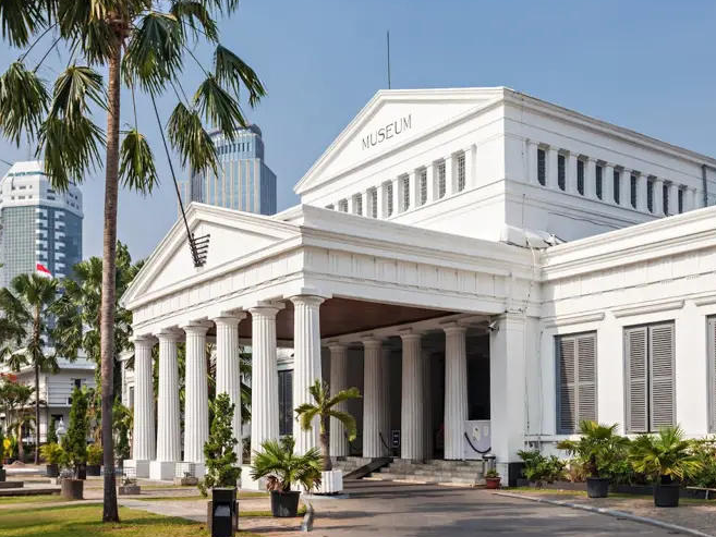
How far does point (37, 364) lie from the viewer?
186 ft

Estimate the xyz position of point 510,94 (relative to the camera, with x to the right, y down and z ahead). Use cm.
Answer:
(586, -669, 3603)

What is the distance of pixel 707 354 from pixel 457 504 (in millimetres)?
8759

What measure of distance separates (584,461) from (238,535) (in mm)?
13317

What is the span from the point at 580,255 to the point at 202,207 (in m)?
13.0

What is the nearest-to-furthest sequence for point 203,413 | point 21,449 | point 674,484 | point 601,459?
point 674,484, point 601,459, point 203,413, point 21,449

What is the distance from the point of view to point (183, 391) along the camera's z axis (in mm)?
44456

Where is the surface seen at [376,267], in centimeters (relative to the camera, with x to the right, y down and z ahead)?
(58, -3, 2917)

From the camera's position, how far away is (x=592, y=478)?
83.5 feet

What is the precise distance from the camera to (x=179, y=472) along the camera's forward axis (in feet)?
121

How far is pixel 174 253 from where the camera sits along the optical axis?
118ft

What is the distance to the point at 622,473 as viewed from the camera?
27.1m

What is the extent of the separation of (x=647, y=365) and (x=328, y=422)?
10.3 m

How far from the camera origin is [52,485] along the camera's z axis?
36973 millimetres

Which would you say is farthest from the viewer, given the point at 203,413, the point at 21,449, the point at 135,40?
the point at 21,449

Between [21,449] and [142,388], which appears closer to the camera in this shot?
[142,388]

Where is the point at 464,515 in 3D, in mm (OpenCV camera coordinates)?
(2519, 5835, 21769)

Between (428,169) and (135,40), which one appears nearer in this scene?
(135,40)

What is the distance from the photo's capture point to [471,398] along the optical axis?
44.8 meters

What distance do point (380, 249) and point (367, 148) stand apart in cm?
1519

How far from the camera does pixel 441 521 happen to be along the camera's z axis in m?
20.6

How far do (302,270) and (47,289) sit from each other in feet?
117
